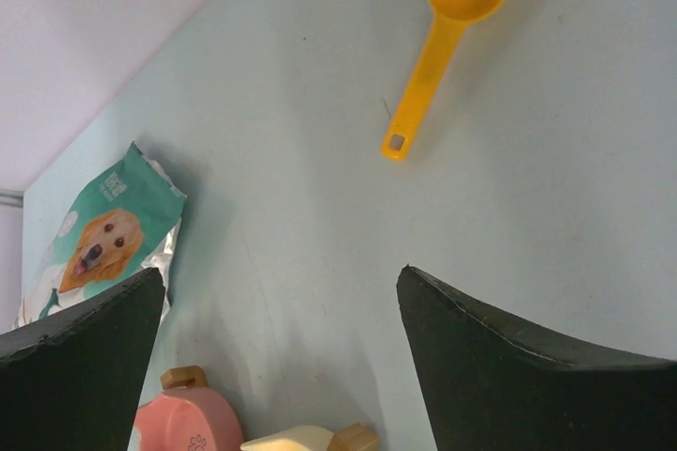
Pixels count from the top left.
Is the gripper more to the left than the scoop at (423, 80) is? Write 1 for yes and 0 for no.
1

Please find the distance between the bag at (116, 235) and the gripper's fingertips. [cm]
40.3 centimeters.

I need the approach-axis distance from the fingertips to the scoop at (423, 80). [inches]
8.4 inches.

